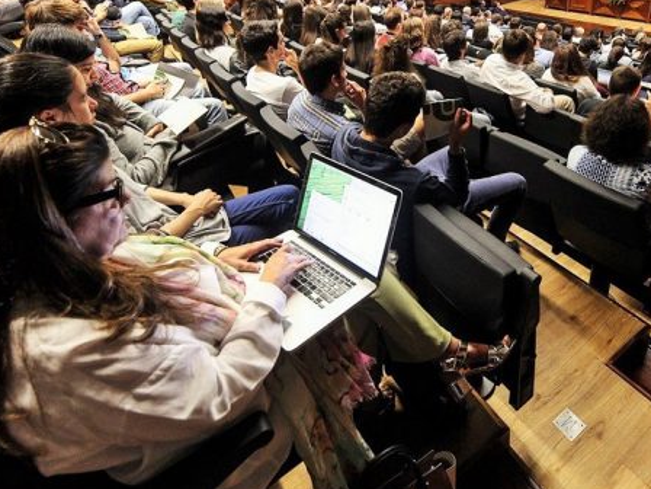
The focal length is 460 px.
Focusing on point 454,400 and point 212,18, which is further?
point 212,18

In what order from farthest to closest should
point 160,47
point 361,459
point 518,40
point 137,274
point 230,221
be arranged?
point 160,47 > point 518,40 > point 230,221 > point 361,459 > point 137,274

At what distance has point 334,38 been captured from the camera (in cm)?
334

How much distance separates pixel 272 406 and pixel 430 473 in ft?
1.29

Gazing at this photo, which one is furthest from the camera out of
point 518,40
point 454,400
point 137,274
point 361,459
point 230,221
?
point 518,40

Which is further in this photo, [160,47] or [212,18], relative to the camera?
[160,47]

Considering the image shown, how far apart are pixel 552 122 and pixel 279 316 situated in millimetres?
2286

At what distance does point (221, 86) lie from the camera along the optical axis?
103 inches

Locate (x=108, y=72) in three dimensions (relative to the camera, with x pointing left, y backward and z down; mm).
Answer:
(1105, -2224, -874)

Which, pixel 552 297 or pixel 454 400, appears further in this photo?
pixel 552 297

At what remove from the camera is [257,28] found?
7.21ft

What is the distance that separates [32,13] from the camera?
1.85 meters

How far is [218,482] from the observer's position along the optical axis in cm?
82

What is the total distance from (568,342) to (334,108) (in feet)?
4.08

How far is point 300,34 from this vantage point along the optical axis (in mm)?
4033

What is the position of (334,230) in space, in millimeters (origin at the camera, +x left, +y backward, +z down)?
(-20, -1135, -35)

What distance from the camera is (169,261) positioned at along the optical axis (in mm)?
917

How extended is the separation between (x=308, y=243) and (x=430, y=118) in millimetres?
777

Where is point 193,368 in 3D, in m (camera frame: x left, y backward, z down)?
(0.21, -0.74, 0.20)

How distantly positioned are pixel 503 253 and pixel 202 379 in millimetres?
726

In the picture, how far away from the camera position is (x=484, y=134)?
210 centimetres

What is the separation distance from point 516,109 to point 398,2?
615 centimetres

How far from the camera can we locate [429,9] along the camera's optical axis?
28.5 feet
